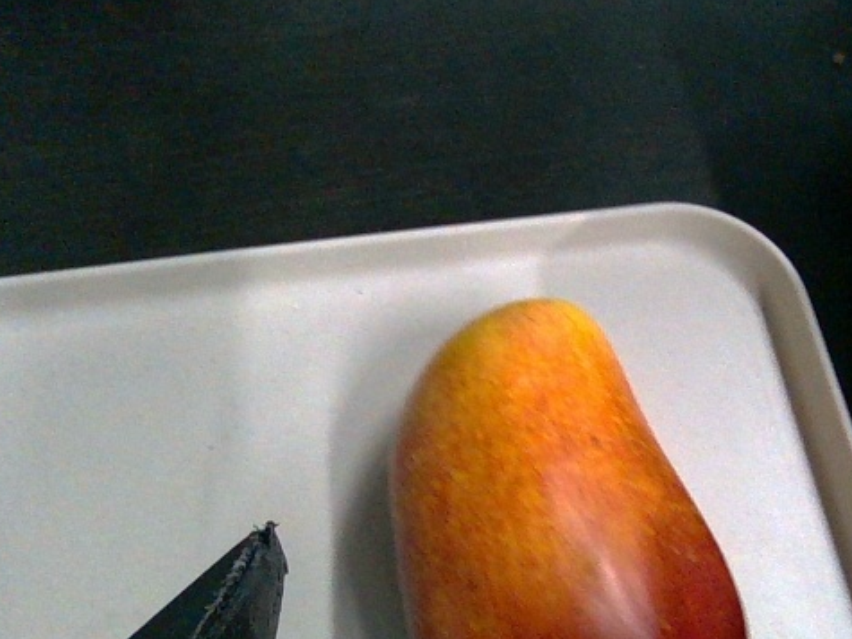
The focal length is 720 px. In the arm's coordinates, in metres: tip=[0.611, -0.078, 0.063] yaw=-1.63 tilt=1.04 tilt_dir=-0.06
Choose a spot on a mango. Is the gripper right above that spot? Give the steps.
Mango: at (571, 566)
Going straight down, the gripper lands at: (565, 575)
Error right in the image ~ 0.001 m
Error up in the image ~ 0.001 m
Image right, in the arm's axes = (cos(yaw), sin(yaw)) = (cos(-1.63), sin(-1.63)) = (-0.059, -0.998)
Image up, in the arm's axes = (-sin(yaw), cos(yaw)) = (0.998, -0.059)
Move = error right * image right + error up * image up = 0.001 * (-0.059, -0.998) + 0.001 * (0.998, -0.059) = (0.001, -0.001) m
New position = tip + move = (0.611, -0.078) + (0.001, -0.001) = (0.612, -0.079) m
Length of the move = sqrt(0.001**2 + (-0.001)**2) = 0.001 m
Lined up (within 0.02 m)? 0.001 < 0.02, so yes
